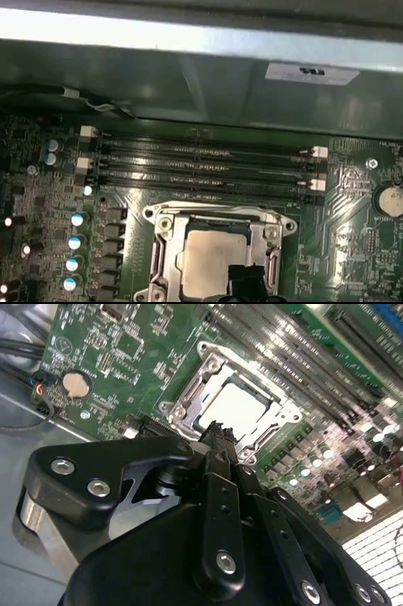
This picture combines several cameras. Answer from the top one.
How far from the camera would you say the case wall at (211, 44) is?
7.5 centimeters
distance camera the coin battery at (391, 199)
20.5 centimeters
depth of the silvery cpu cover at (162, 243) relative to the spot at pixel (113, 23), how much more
13.8 centimeters
